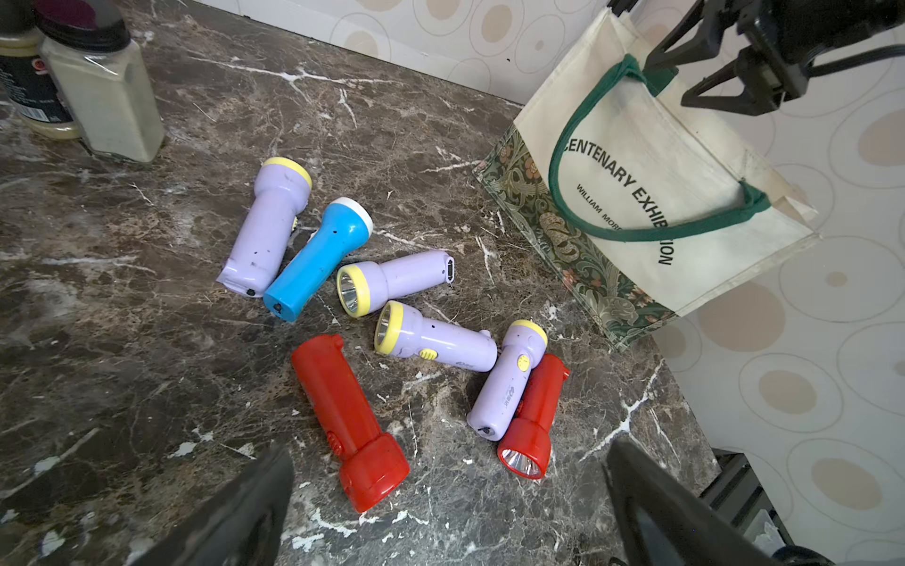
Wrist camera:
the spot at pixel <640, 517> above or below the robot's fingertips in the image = Below
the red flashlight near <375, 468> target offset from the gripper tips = Left by 5.1 centimeters, down by 12.0 centimeters and forward by 8.0 centimeters
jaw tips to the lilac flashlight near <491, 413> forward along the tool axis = 14.4 centimeters
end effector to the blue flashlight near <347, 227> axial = 22.3 centimeters
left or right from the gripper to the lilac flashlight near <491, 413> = Right
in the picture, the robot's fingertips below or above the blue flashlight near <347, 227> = Below
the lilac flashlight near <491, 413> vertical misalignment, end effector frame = Down by 14.1 centimeters
